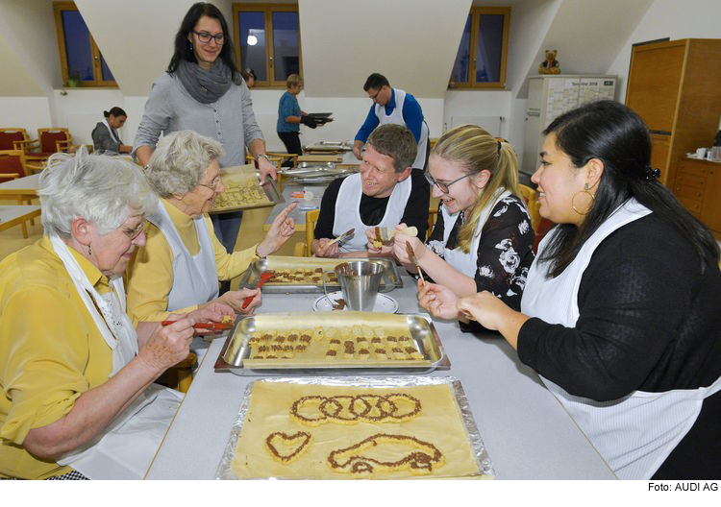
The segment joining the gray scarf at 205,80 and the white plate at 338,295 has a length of 1.3 m.
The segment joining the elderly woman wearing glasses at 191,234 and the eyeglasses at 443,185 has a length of 0.8 m.
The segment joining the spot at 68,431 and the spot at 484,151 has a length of 1.3 m.
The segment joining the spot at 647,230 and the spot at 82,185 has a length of 1.2 m.
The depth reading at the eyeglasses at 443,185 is 2.1 m.
